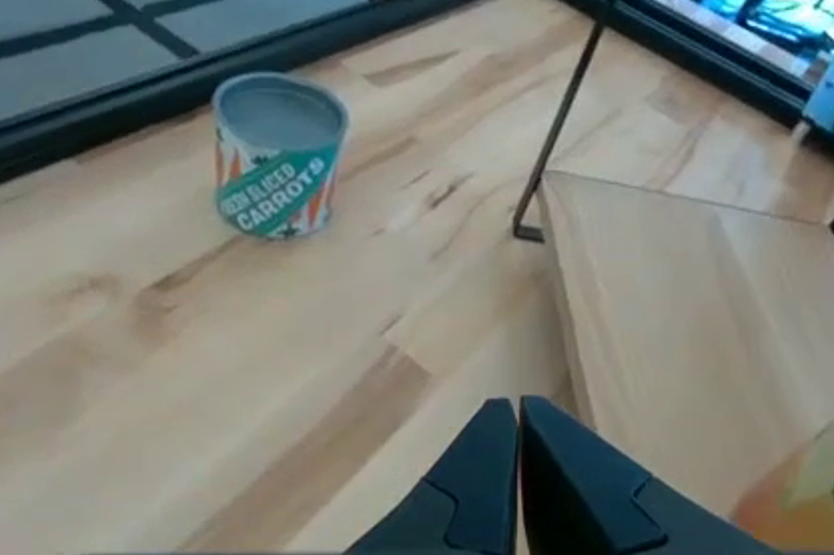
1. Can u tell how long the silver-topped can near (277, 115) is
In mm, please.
84
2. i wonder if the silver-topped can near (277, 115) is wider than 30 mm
yep
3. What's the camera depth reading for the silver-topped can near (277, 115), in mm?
324
